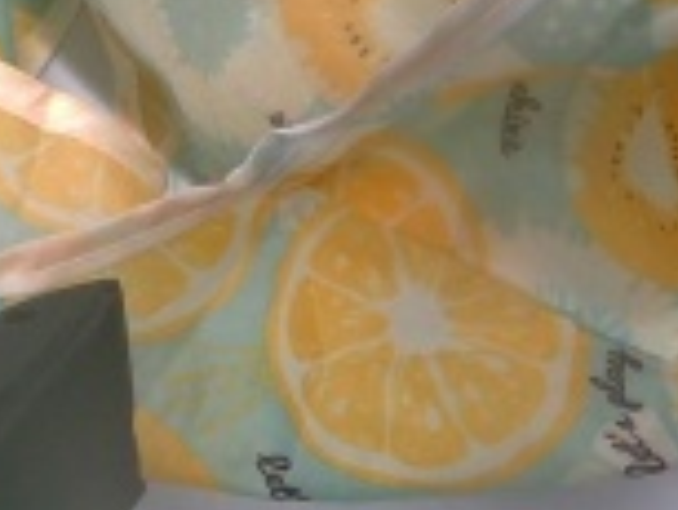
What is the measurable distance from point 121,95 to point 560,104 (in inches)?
3.51

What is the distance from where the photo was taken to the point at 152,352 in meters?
0.16

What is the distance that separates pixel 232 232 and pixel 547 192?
50mm

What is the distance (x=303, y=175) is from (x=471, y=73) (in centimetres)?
3.1

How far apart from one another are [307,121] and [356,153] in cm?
1.2

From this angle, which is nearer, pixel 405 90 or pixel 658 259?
pixel 405 90

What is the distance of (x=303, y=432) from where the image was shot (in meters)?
0.15

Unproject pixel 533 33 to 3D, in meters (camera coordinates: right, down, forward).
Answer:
(0.026, -0.030, 0.127)

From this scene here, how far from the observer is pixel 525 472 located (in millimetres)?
151

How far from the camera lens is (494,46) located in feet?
0.42

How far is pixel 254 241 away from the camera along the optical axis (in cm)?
15.6

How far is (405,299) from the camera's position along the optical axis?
152 millimetres

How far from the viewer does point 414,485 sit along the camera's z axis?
0.15m

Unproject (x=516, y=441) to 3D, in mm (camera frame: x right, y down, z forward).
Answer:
(28, 29, 150)

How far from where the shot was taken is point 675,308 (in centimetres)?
15.6

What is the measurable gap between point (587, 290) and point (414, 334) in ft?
0.09

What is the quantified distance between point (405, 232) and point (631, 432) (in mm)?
49

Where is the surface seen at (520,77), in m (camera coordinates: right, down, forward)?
(0.026, -0.025, 0.136)

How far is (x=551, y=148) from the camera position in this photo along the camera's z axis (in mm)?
147
